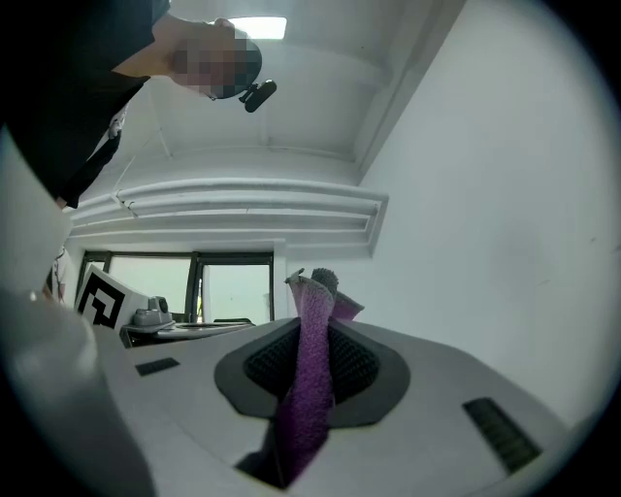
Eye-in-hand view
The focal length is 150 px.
Operator: What's the camera's distance to the cloth at (312, 349) in centimeters?
Robot: 8
Operator: What's the camera's distance to the spot at pixel (215, 248) in centimeters?
Robot: 129
Operator: What's the camera's distance to the spot at pixel (325, 139) in centimeters?
Robot: 171
Operator: What's the camera's distance to the spot at pixel (412, 164) in centimeters?
Robot: 86
Operator: What's the camera's distance to the spot at pixel (361, 339) in centimeters?
Robot: 7
Operator: What's the camera's distance to the spot at pixel (367, 218) in centimeters?
Robot: 150
Operator: What is the depth value of the spot at pixel (255, 150) in centimeters?
Robot: 164
